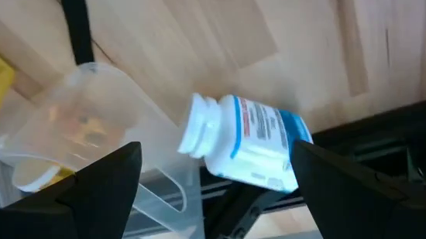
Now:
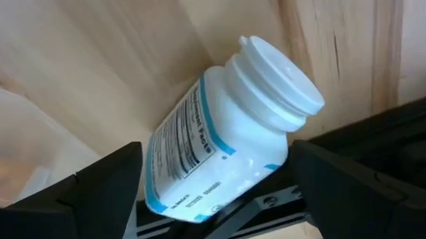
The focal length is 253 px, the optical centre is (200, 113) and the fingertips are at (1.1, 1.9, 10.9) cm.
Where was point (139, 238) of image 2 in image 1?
[203, 197]
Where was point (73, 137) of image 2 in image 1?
[155, 105]
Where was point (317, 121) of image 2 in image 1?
[365, 102]
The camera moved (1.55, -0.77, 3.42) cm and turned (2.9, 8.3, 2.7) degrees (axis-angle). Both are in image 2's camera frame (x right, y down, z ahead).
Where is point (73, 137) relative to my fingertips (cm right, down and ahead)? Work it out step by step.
In image 1: (155, 105)
Lens distortion: small
Without the rotation = (155, 105) rotated by (-2.9, -8.3, -2.7) degrees = (116, 121)
Parallax in x = 116 − 73 = 43 px
Pixels from centre = 116 − 200 = -84 px
Depth = (focal length × move right − pixels from centre × move ahead) ÷ parallax = (253 × 1.55 − (-84) × 3.42) ÷ 43 = (392.15 − (-287.28)) ÷ 43 = 679.43 ÷ 43 = 15.8 cm
Right of the camera = (x − centre x) × depth ÷ focal length = (73 − 200) × 15.8 ÷ 253 = -7.9 cm
Down from the camera = (y − centre y) × depth ÷ focal length = (137 − 113) × 15.8 ÷ 253 = 1.5 cm
From the fingertips = (right, down, depth) − fingertips = (-7.9, 1.5, 15.8) − (1.1, 1.9, 10.9) = (-9.0, -0.4, 4.9) cm
Is that point where the fingertips would close? no
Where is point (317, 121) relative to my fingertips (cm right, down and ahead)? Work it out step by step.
In image 1: (365, 102)
Lens distortion: small
Without the rotation = (365, 102) rotated by (-2.9, -8.3, -2.7) degrees = (316, 109)
Parallax in y = 109 − 121 = -12 px
Pixels from centre = 109 − 113 = -4 px
Depth = (focal length × move down − pixels from centre × move ahead) ÷ parallax = (253 × (-0.77) − (-4) × 3.42) ÷ (-12) = (-194.81 − (-13.68)) ÷ (-12) = -181.13 ÷ (-12) = 15.1 cm
Right of the camera = (x − centre x) × depth ÷ focal length = (317 − 200) × 15.1 ÷ 253 = 7.0 cm
Down from the camera = (y − centre y) × depth ÷ focal length = (121 − 113) × 15.1 ÷ 253 = 0.5 cm
From the fingertips = (right, down, depth) − fingertips = (7.0, 0.5, 15.1) − (1.1, 1.9, 10.9) = (5.9, -1.4, 4.2) cm
Is that point where the fingertips would close? no
